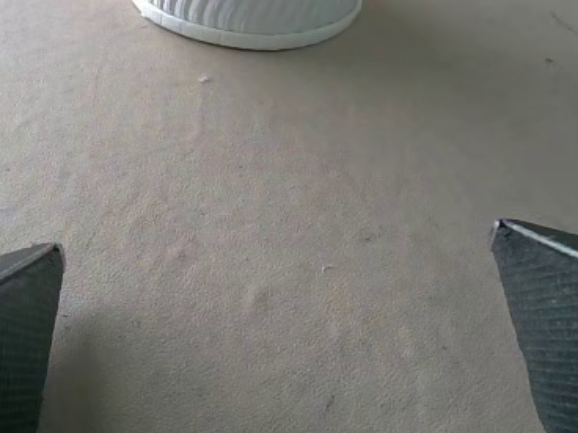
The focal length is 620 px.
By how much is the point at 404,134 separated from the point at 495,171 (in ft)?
0.072

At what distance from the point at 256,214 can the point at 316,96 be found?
0.044 metres

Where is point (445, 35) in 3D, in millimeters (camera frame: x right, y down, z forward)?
(44, -52, 183)

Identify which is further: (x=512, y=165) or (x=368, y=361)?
(x=512, y=165)

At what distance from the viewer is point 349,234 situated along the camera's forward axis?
0.411 ft

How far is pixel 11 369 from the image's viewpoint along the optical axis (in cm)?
7.4

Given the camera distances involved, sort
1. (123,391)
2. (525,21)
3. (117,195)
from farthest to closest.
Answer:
(525,21) > (117,195) > (123,391)

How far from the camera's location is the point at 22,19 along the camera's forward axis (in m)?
0.165

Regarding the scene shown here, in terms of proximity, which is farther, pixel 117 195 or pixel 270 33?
pixel 270 33

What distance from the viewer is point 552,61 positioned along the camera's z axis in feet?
0.588

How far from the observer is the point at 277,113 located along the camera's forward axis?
0.149 meters

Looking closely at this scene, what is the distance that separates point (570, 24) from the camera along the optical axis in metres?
0.196

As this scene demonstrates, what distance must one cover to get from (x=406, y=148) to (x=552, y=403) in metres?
0.072

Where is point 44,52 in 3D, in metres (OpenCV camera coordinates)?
(-0.063, -0.043, 0.155)

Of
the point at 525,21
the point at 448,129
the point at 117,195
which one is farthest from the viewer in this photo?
the point at 525,21

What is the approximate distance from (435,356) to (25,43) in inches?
5.02

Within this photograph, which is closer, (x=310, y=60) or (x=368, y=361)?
(x=368, y=361)

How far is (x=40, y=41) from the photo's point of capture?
15.9 centimetres

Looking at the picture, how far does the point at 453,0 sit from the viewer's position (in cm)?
19.9

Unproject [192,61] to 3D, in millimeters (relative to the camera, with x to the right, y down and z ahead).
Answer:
(-25, -41, 161)

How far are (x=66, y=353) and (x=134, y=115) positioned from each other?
63 mm

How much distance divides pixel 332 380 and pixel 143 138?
6.9 cm

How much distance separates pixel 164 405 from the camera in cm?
9.6
